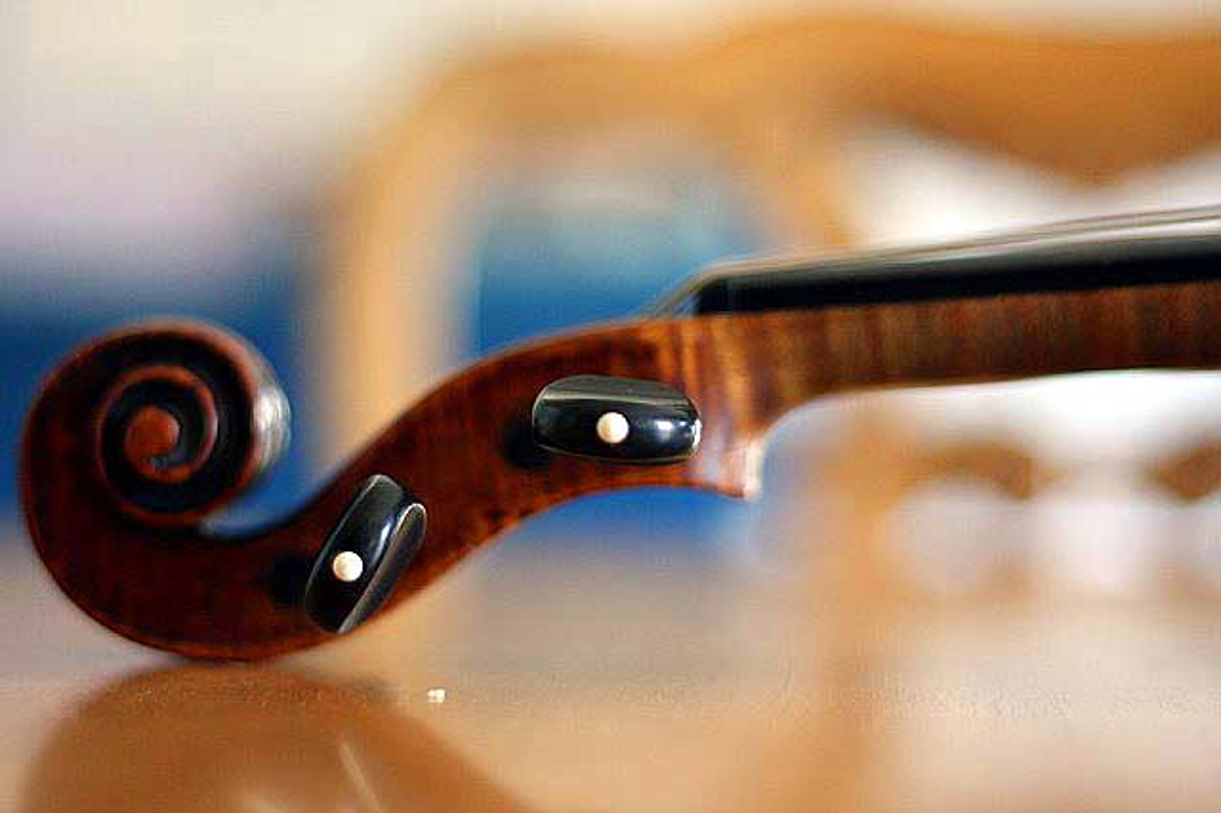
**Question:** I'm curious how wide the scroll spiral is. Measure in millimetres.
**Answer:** Something like 40 mm.

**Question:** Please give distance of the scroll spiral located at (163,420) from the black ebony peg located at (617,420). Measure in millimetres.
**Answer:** Roughly 75 mm in a straight line.

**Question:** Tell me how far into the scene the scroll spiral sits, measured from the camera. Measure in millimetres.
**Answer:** Looks like 299 mm.

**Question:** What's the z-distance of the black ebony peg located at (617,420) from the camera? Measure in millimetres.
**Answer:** Approximately 274 mm.

